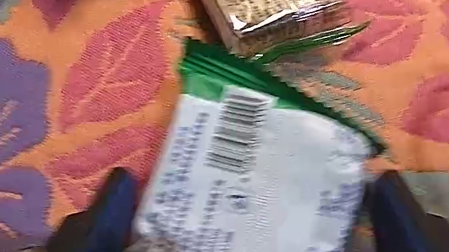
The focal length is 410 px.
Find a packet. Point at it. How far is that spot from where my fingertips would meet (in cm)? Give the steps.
Where the fingertips would meet: at (246, 176), depth ≈ 13.1 cm
Packet: at (254, 191), depth ≈ 10.2 cm
Ahead = object depth - fingertip depth = 10.2 - 13.1 = -2.9 cm
Right of the fingertips ≈ 0.2 cm
Down from the fingertips ≈ -0.3 cm
Distance = √(ahead² + right² + down²) = √((-2.9)² + 0.2² + (-0.3)²) = 2.9 cm
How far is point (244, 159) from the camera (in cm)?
10.6
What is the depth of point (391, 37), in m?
0.156
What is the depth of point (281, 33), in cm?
13.8
